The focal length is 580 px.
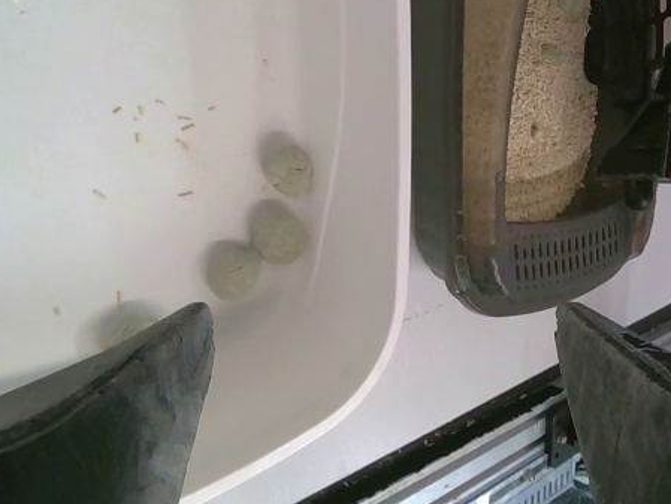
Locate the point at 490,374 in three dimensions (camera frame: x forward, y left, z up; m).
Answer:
(0.543, -0.148, -0.116)

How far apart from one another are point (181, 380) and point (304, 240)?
0.25 metres

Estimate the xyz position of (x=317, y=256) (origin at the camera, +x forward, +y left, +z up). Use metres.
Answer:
(0.379, 0.011, -0.003)

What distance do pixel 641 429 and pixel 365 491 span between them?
414mm

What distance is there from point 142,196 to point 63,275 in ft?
0.19

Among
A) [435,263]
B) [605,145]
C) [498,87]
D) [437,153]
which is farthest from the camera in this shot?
[605,145]

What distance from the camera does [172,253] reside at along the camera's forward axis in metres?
0.34

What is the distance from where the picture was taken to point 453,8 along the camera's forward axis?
36.4 centimetres

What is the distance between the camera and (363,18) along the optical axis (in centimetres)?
31.5

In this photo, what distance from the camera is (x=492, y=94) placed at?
0.36 metres

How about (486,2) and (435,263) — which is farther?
(435,263)

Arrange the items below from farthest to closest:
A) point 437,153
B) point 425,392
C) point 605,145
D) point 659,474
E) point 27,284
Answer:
1. point 605,145
2. point 425,392
3. point 437,153
4. point 27,284
5. point 659,474

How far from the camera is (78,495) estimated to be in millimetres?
90

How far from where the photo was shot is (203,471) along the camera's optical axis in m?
0.29

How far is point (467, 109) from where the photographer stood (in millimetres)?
371

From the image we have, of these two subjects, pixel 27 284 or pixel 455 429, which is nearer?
pixel 27 284

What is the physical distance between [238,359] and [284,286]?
54mm

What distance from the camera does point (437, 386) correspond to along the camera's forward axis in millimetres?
501

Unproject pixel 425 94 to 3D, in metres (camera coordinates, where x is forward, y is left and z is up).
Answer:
(0.399, -0.063, 0.109)

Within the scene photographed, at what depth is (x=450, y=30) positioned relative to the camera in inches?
14.52

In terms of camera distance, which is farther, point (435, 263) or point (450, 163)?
point (435, 263)

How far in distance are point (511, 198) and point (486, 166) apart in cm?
12.7

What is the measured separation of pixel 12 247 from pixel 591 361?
27.9cm
